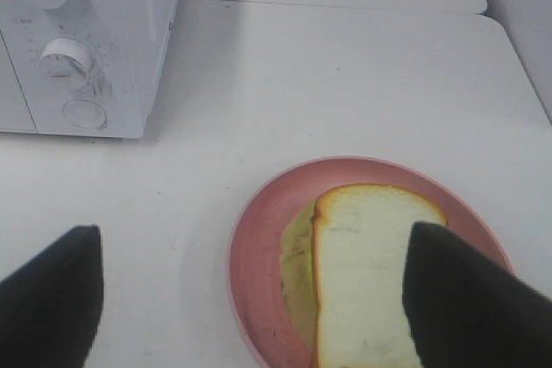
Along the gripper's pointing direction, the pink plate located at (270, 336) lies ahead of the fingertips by 0.20 meters.
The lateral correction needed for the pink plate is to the right.
